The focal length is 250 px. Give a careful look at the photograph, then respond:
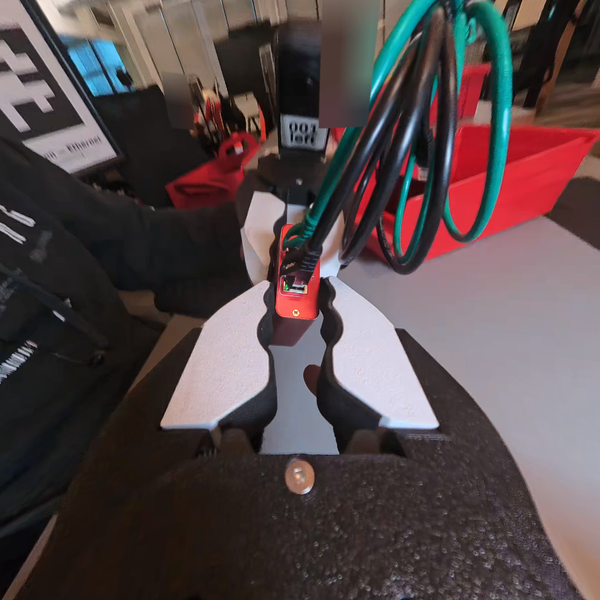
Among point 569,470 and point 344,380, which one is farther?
point 569,470

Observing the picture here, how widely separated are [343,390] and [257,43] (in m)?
6.530

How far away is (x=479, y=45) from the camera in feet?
12.837

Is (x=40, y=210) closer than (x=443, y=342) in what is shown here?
No

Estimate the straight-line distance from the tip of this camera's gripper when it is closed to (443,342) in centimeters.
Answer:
18.8

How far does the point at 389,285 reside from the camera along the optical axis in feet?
1.085

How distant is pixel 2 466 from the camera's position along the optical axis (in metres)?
0.189

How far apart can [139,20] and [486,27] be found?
7.839 meters

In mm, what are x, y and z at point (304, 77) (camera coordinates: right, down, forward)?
(3, -150, 169)

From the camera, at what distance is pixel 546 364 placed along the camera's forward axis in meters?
0.217

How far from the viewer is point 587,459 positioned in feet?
0.547

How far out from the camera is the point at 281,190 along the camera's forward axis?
0.204 metres

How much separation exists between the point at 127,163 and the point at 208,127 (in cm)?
382.8

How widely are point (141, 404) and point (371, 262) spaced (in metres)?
0.352

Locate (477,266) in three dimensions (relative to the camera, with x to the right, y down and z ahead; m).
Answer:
(0.230, -0.043, 0.326)

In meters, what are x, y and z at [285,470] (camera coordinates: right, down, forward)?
(-0.003, 0.034, 0.051)

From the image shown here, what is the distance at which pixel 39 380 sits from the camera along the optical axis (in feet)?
0.745

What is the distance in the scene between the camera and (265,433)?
0.718 ft

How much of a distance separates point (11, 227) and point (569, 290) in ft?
1.949

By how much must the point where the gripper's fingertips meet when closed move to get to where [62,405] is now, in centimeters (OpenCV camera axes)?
(-21.5, 10.4, 8.4)

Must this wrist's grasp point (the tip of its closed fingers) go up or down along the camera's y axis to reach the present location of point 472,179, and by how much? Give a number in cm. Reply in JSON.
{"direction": "up", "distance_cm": 12.6}

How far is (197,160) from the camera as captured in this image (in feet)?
3.570

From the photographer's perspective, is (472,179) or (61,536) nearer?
(61,536)

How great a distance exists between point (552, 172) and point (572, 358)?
0.254 metres

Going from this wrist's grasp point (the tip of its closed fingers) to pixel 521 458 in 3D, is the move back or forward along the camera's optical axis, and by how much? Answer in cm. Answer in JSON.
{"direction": "forward", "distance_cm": 2.9}

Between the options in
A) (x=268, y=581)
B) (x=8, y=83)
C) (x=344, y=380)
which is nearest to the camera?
(x=268, y=581)

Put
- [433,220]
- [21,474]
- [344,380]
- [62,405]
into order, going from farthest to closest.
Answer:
[62,405], [21,474], [433,220], [344,380]
